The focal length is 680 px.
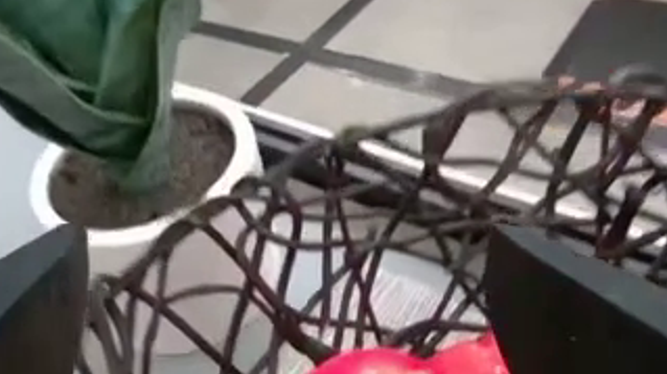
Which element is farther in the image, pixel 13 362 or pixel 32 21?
pixel 32 21

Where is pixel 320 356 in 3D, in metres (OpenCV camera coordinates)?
(-0.005, 0.054, 0.224)

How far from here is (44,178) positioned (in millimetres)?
270

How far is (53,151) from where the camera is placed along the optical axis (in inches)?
11.02

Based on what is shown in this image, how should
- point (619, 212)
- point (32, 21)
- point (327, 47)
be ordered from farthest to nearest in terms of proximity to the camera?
point (327, 47) → point (619, 212) → point (32, 21)

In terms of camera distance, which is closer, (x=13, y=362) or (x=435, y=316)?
(x=13, y=362)

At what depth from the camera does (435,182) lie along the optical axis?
0.217 m

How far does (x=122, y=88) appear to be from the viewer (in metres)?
0.216

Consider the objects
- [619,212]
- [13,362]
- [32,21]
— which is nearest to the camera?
[13,362]

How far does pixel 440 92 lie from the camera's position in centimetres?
173.2

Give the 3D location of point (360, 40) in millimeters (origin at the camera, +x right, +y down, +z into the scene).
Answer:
(71, -419, 1955)

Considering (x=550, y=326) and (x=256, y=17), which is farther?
(x=256, y=17)

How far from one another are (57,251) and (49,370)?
15 millimetres

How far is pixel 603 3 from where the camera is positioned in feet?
6.405

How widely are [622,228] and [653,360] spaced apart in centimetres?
16.3

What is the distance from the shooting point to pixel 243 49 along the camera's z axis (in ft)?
6.521

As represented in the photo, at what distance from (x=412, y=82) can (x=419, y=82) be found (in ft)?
0.051

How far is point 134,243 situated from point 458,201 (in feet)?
0.369

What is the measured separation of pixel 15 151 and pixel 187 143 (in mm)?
189

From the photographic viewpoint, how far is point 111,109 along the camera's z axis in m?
0.219

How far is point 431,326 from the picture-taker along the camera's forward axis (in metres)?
0.238

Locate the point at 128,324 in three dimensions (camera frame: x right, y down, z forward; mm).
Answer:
(-56, 37, 182)

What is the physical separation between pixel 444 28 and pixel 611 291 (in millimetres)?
1938
